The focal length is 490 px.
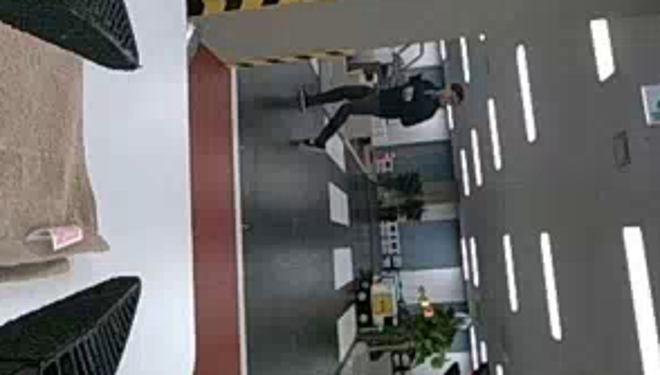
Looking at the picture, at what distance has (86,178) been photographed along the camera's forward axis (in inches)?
13.95

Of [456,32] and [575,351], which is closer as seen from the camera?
[456,32]

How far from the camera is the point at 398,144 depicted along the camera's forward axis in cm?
1213.7

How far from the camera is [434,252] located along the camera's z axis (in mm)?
11962

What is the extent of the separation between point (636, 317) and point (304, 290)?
9.105 ft

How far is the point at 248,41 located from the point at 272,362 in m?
2.296

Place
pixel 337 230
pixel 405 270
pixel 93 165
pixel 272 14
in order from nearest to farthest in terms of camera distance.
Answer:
pixel 93 165 < pixel 272 14 < pixel 337 230 < pixel 405 270

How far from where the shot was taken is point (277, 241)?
402.7 cm

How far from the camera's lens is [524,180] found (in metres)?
7.091

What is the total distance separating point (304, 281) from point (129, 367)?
14.673 feet

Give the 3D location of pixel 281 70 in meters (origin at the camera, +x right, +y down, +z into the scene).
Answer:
(-0.467, -1.127, 4.659)

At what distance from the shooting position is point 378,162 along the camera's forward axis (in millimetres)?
12212

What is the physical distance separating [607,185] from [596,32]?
1270mm

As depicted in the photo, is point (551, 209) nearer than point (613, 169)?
No

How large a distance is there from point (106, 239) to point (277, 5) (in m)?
2.114

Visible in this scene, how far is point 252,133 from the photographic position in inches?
141.52

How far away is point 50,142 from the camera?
322 millimetres

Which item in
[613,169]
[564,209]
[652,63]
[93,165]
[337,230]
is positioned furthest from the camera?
[337,230]

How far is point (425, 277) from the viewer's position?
468.21 inches

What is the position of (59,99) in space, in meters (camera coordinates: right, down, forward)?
(-0.187, -0.061, 0.331)

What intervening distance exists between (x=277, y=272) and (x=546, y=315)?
4277 millimetres

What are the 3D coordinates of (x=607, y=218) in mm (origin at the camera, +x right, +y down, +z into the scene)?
(2370, 267, 4188)

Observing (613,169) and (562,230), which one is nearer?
(613,169)
